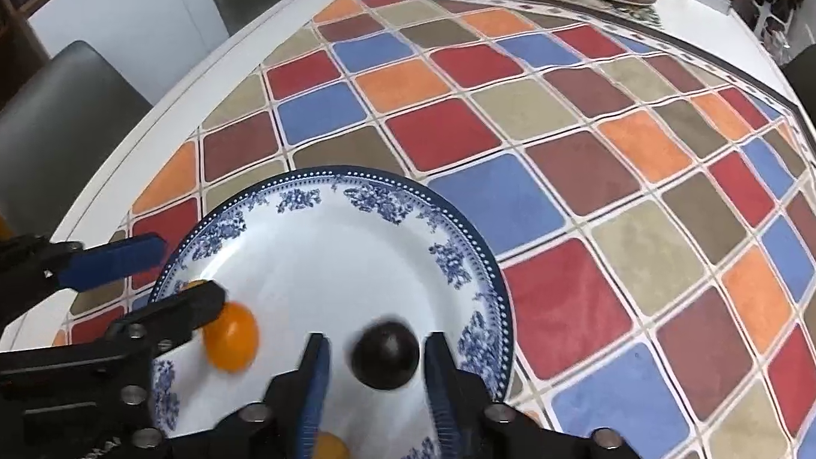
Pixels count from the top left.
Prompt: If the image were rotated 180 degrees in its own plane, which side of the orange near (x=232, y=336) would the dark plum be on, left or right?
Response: left

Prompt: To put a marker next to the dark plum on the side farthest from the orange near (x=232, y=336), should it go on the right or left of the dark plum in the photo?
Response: right

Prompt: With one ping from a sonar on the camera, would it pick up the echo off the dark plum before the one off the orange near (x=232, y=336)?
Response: yes

